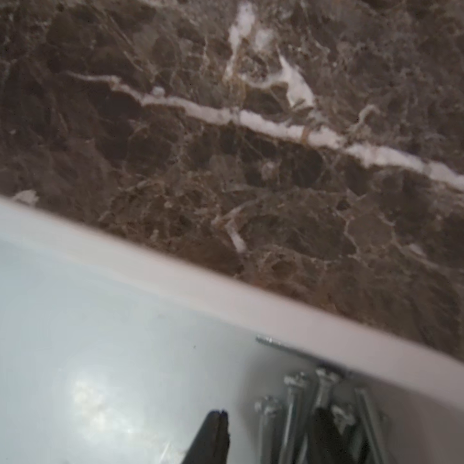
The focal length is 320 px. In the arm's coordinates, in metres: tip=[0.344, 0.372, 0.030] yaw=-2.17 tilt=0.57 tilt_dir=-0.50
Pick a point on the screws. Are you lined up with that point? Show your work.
Screws: pixel (286, 433)
Going straight down, the gripper lands at: (266, 413)
Error right in the image ≈ 0.007 m
Error up in the image ≈ -0.006 m
Image right, in the arm's axes = (cos(yaw), sin(yaw)) = (cos(-2.17), sin(-2.17)) = (-0.564, -0.826)
Image up, in the arm's axes = (-sin(yaw), cos(yaw)) = (0.826, -0.564)
Move = error right · image right + error up · image up = 0.007 · (-0.564, -0.826) + (-0.006) · (0.826, -0.564) = (-0.009, -0.002) m
Goal = tip + move = (0.344, 0.372) + (-0.009, -0.002) = (0.335, 0.370) m
Length of the move = √((-0.009)² + (-0.002)²) = 0.009 m
Lined up (within 0.02 m)? 0.009 < 0.02, so yes
